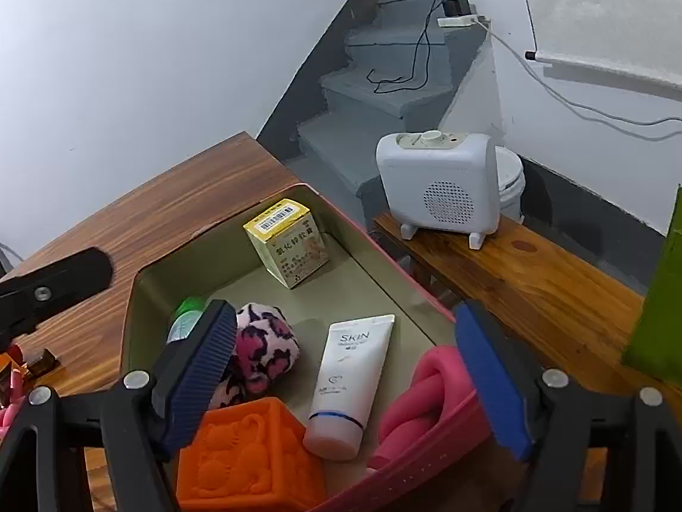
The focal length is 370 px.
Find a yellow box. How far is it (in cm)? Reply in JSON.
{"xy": [284, 233], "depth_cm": 27.6}
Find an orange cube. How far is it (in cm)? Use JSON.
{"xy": [248, 473], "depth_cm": 11.8}
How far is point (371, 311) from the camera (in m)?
0.25
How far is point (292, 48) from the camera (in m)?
1.82
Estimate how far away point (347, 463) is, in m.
0.16
